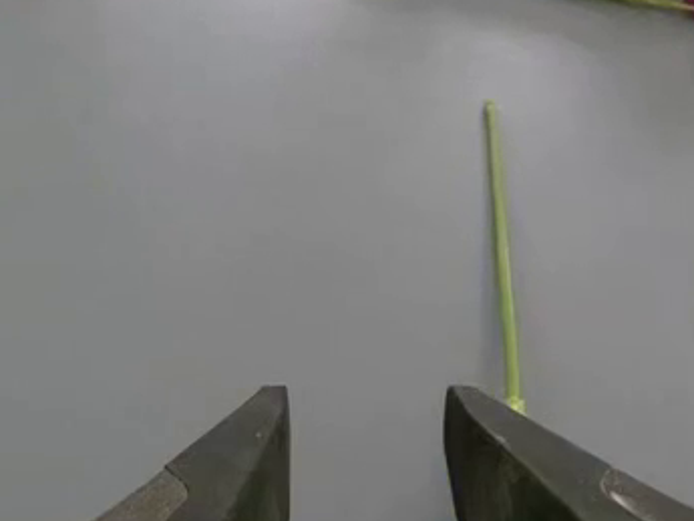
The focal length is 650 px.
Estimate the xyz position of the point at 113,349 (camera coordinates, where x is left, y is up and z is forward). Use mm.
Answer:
(83, -31, 226)

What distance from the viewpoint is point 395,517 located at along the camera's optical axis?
0.193 metres

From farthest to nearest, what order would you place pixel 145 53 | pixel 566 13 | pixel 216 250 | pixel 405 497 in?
pixel 566 13, pixel 145 53, pixel 216 250, pixel 405 497

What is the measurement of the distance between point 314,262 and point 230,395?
0.228 ft

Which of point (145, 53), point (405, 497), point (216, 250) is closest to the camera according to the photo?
point (405, 497)

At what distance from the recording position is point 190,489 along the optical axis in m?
0.067

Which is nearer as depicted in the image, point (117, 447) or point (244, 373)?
point (117, 447)

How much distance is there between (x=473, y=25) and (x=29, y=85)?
0.258m

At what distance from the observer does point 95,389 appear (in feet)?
0.702

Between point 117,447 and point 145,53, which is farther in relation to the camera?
point 145,53

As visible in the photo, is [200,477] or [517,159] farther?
[517,159]

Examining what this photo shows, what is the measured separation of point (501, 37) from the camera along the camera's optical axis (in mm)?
403

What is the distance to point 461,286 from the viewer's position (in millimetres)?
261

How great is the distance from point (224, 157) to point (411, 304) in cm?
11.7

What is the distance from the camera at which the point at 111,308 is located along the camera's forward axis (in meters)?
0.238

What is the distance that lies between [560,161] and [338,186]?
10.9 cm

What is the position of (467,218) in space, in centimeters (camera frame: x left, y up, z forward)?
(-5.2, 1.8, 28.9)

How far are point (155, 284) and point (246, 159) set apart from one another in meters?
0.084

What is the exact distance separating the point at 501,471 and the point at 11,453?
0.569ft

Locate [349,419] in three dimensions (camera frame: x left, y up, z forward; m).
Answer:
(0.000, -0.053, 0.215)

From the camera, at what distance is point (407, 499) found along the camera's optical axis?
0.198 m

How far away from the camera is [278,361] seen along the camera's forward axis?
22.9 centimetres

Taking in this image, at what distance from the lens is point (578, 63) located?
1.277 ft
